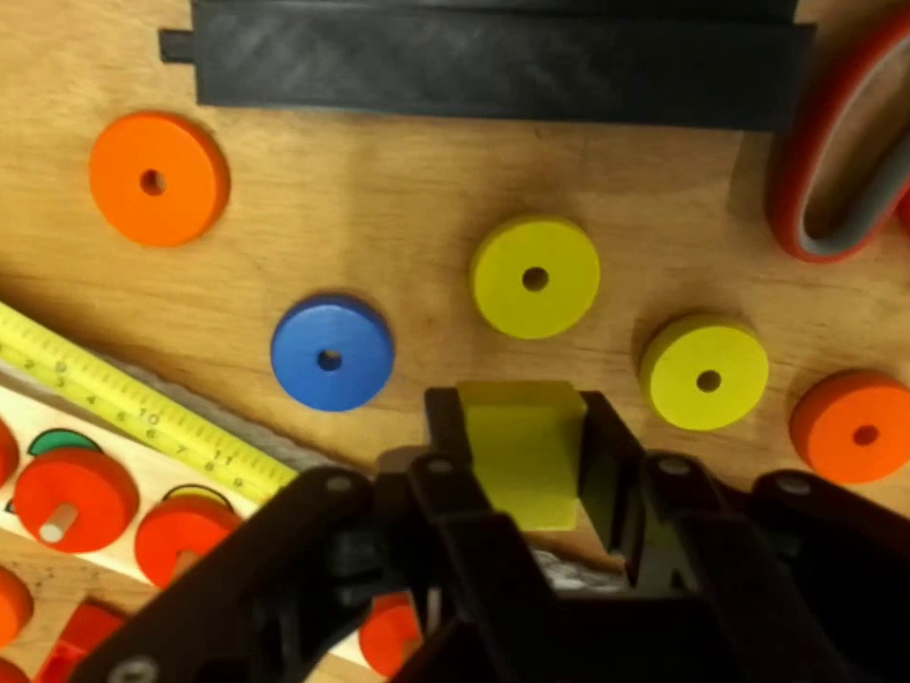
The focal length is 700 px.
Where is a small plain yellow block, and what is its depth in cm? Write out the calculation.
Position in the image: (534, 278)
Edge pixels: (471, 278), (599, 278)
Size in the image = 599 − 471 = 128 px
Physical size ≈ 3.7 cm
Distance from the camera = focal length × physical size / size in the image = 700 × 3.7 / 128 = 20.2 cm
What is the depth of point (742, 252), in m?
0.205
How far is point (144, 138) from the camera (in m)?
0.190
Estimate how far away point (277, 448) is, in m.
0.226
